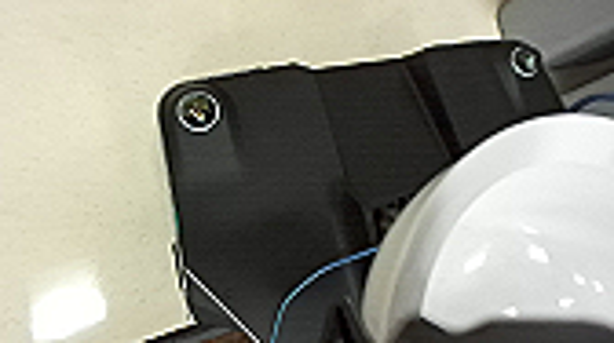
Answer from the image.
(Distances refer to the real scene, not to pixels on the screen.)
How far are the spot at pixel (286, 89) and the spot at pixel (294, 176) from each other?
5.1 inches.
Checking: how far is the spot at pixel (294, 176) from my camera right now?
17.2 inches.
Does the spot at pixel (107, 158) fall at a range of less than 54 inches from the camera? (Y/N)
Y.
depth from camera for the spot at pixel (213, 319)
15.0 inches.
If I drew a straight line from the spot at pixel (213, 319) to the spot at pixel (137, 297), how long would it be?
14.5 inches.
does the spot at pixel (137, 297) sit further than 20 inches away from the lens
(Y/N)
Y.
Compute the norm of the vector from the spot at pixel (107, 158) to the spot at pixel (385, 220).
22.5 inches.
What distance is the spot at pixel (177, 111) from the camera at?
16.8 inches.
